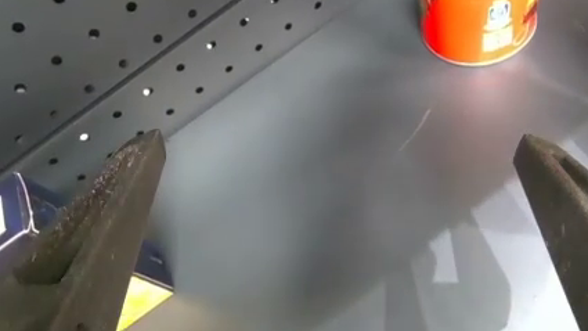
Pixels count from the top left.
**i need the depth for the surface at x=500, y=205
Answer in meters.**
0.223 meters, roughly.

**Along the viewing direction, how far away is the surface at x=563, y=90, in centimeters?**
Maybe 24.0 centimeters.

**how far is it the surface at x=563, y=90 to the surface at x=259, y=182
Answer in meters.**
Approximately 0.177 meters.

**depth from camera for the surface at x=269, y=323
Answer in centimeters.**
About 23.2 centimeters.

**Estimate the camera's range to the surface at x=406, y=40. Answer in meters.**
0.293 meters or so.

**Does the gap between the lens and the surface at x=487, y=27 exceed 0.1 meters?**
Yes.

